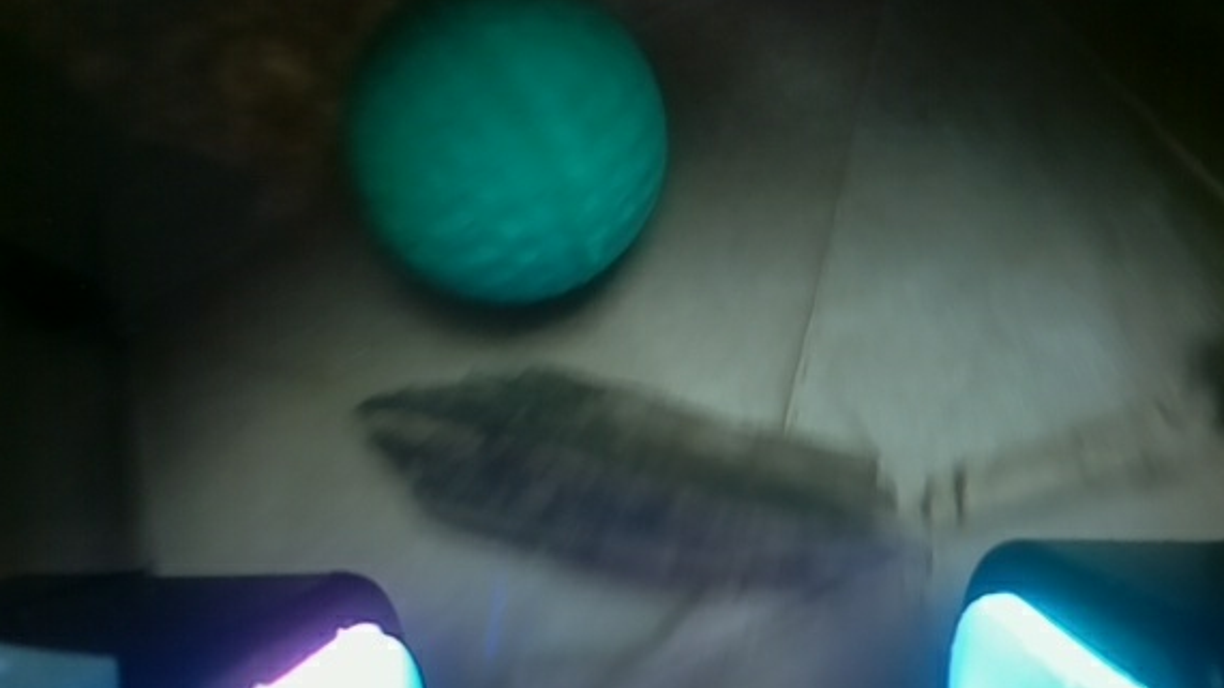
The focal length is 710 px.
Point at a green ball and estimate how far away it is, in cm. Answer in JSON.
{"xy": [509, 142], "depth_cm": 7.5}
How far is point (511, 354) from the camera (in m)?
0.100
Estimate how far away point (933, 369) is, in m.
0.095
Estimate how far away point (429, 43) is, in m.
0.075
